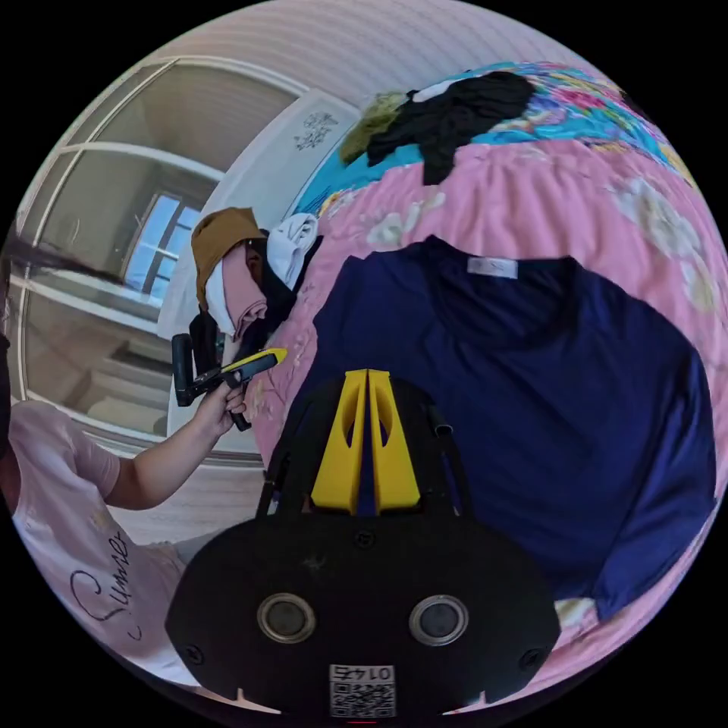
1. Which is farther from the spot the photo was taken from, the spot at column 527, row 247 or the spot at column 231, row 214? Tell me briefly.
The spot at column 231, row 214 lies farther out.
2. The spot at column 309, row 256 or the spot at column 302, row 505, which one's closer? Tell me briefly.
I'd say the spot at column 302, row 505.
3. Tell me whether the spot at column 333, row 333 is closer to the camera than the spot at column 278, row 230. Return a boolean.
true
4. What distance separates the spot at column 423, row 547 from the spot at column 333, row 333? Tell me briefly.
Around 0.371 m, point to point.
5. What's the distance from my viewpoint to the spot at column 423, row 547? Tell me briefly.
Its depth is about 0.041 m.
6. Straight-line distance, the spot at column 231, row 214 to the spot at column 302, row 505? Tell me briefly.
Roughly 0.733 m in a straight line.
